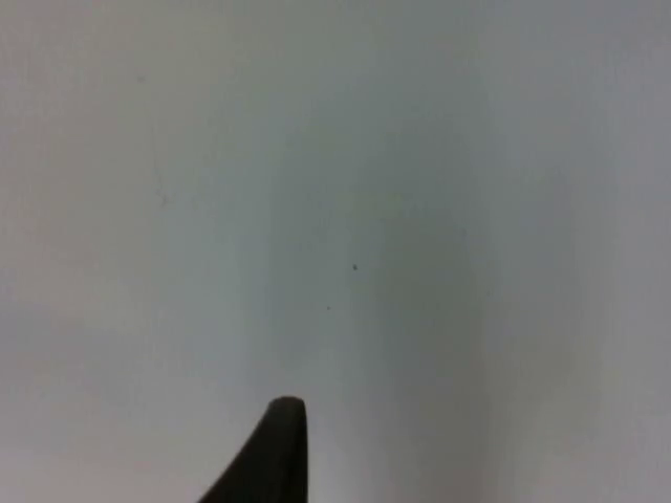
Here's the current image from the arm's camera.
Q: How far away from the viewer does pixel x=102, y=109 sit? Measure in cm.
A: ~38.0 centimeters
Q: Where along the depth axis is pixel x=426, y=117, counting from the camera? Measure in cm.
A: ~37.5 centimeters
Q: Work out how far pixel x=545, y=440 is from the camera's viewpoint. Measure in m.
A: ~0.337 meters
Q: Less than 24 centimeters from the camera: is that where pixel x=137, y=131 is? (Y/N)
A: N
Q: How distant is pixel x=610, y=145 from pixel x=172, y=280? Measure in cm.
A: ~26.1 centimeters
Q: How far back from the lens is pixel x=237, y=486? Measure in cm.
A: ~8.7 centimeters
